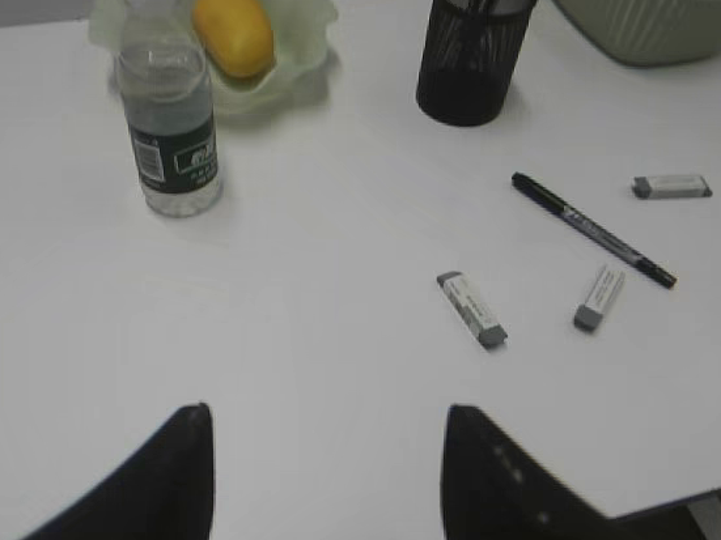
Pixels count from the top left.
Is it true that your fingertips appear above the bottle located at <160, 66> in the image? no
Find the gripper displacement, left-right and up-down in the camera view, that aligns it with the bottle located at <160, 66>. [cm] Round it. 10 cm left and 5 cm up
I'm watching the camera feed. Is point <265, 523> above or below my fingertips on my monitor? below
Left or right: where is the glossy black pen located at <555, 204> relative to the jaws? right
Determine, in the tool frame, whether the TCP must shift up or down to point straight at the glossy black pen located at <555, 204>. down
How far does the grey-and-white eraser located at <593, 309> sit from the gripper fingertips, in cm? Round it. approx. 35 cm
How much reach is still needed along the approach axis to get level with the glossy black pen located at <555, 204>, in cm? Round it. approx. 38 cm
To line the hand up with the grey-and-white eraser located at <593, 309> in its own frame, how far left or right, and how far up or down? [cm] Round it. 18 cm right and 10 cm down
